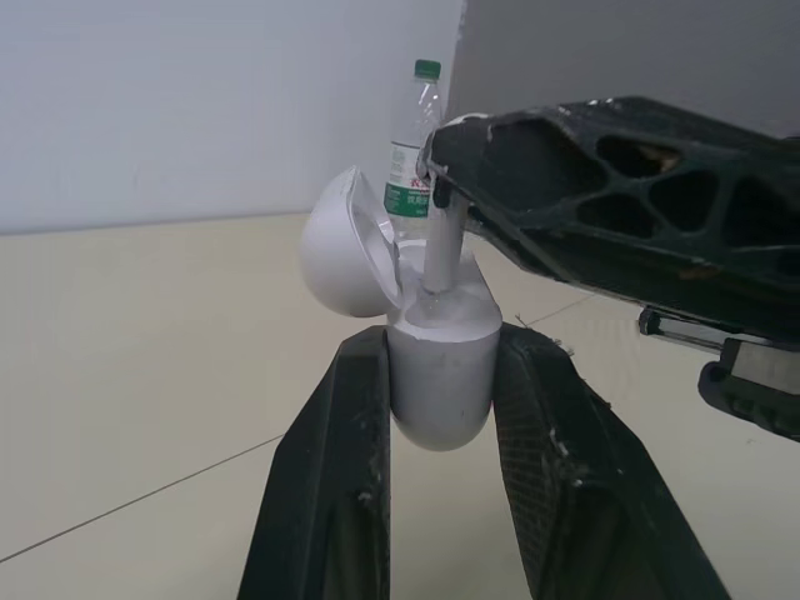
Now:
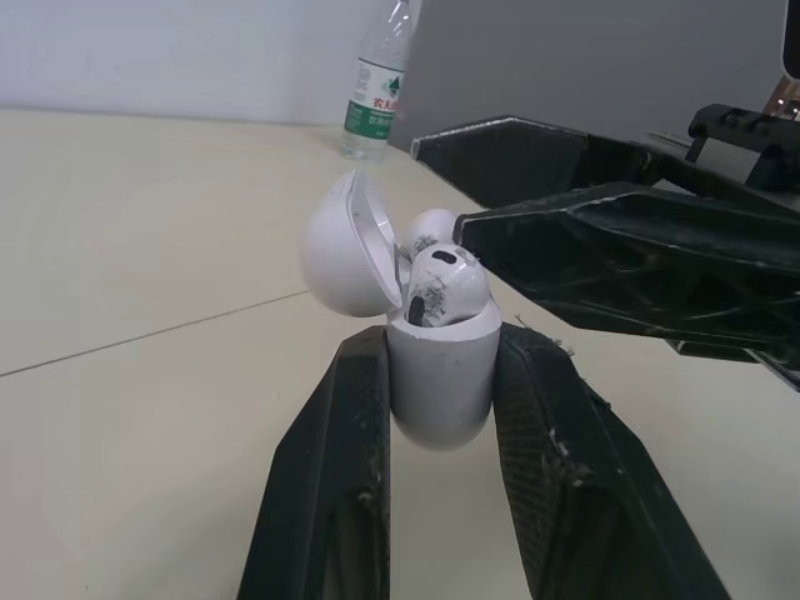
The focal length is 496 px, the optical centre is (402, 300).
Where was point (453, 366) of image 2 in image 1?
moved
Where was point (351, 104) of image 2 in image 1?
[389, 186]
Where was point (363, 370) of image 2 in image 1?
on the gripper
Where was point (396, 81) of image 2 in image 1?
hidden
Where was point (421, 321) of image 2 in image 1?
moved
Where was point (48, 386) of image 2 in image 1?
[84, 544]
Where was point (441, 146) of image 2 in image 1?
moved
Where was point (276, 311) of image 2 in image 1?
hidden
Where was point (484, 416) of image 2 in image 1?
on the gripper
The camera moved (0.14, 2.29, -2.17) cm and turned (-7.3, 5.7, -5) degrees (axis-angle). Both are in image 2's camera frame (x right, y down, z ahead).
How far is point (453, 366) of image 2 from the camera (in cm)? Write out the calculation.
Match in image 1: it moved, so can't triangulate
Estimated depth ≈ 7.9 cm
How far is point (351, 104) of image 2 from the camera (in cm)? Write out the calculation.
Match in image 1: (389, 186)
Lens distortion: small
With the camera's turn undone = (389, 186) rotated by (7.3, -5.7, 5) degrees = (351, 113)
Parallax in y = 113 - 104 = 9 px, too small to triangulate
Estimated depth ≈ 67.7 cm
